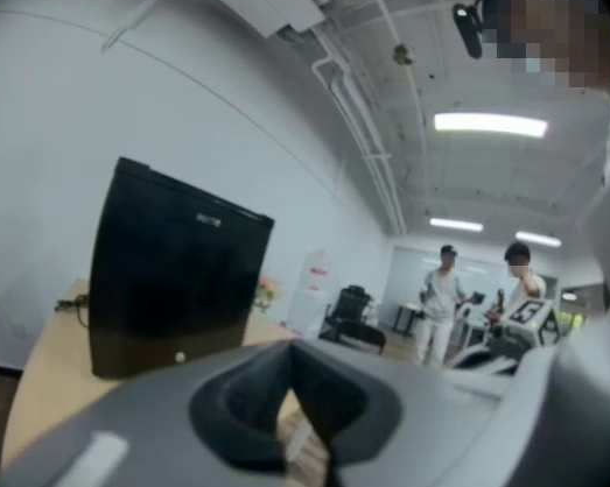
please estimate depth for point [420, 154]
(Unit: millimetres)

3122 mm.

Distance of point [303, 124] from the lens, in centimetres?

177.5 cm.

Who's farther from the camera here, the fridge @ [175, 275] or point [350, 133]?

Point [350, 133].

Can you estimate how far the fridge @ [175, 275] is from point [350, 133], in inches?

129.4 in.

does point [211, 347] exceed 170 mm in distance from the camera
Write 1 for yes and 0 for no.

1

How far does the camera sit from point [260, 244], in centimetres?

48.4 cm.

